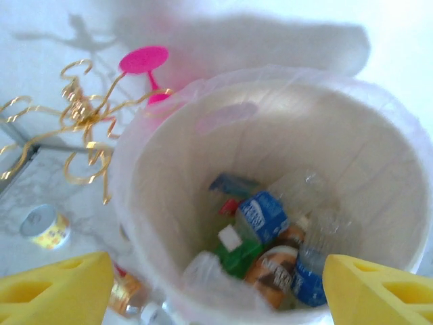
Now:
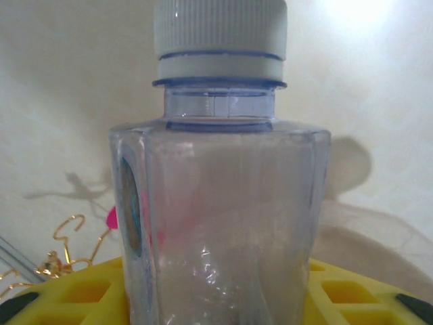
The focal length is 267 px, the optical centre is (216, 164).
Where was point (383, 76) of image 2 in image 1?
out of view
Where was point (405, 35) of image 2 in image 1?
out of view
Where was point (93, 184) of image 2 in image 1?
[98, 32]
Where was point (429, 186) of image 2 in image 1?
[403, 88]
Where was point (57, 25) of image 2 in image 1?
out of view
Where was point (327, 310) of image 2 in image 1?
on the gripper
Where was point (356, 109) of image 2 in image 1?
out of view
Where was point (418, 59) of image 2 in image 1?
out of view
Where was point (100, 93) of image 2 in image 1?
out of view
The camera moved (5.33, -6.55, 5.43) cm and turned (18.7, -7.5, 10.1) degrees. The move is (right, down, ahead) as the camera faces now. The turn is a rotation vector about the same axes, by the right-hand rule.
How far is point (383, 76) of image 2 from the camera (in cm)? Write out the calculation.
In image 1: out of view, so can't triangulate
Estimated depth ≈ 25.5 cm
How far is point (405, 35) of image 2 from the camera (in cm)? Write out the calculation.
In image 1: out of view, so can't triangulate
Estimated depth ≈ 23.1 cm
